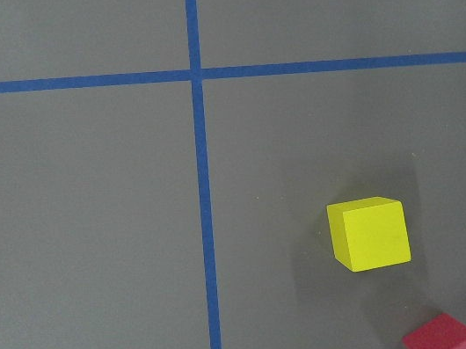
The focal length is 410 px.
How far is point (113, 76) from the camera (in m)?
0.37
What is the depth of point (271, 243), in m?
0.38
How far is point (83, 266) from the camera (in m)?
0.37
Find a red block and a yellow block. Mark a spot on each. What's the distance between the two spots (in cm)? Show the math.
Red block: at (444, 345), depth ≈ 34.0 cm
Yellow block: at (367, 228), depth ≈ 32.9 cm
Offset in the image plane ≈ 12.1 cm
Depth offset = 34.0 - 32.9 = 1.1 cm
Distance = √(offset in the image plane² + depth offset²) = √(12.1² + 1.1²) = 12.1 cm
